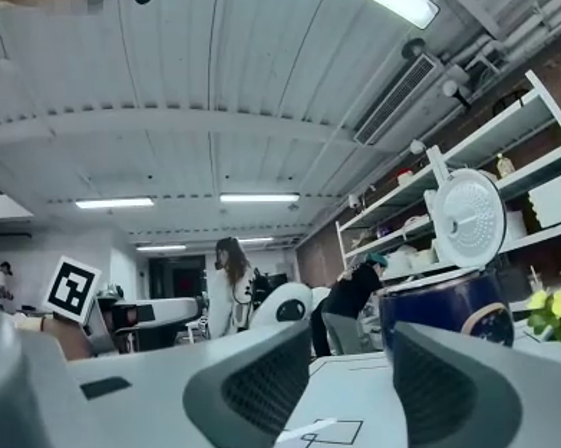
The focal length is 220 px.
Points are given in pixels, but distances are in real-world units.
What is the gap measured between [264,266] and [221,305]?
15.857ft

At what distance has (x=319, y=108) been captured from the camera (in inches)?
85.87

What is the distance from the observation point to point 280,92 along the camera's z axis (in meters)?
1.98

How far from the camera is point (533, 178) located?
0.78 m

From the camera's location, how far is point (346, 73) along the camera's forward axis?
173.2 centimetres

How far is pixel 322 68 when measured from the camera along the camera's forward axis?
1.70 metres

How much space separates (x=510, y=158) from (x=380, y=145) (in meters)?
1.45

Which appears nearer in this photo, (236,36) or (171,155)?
(236,36)

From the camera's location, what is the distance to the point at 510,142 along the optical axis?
107.6cm

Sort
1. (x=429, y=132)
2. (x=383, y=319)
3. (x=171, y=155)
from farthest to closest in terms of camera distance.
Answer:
(x=171, y=155) > (x=429, y=132) > (x=383, y=319)

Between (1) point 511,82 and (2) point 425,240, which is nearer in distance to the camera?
(1) point 511,82

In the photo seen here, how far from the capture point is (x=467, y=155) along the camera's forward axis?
129.5 centimetres

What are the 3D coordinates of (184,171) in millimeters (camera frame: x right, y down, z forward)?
(-1413, -734, 3158)

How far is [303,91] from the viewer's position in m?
1.96

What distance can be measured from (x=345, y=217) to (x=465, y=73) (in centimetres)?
334.3

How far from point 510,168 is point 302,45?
6.129 ft

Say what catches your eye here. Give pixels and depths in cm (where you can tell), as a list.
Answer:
- bench [357, 402]: 35.9 cm
- taped squares [316, 437]

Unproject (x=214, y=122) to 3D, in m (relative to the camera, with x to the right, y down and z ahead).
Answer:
(-0.699, -0.992, 2.121)
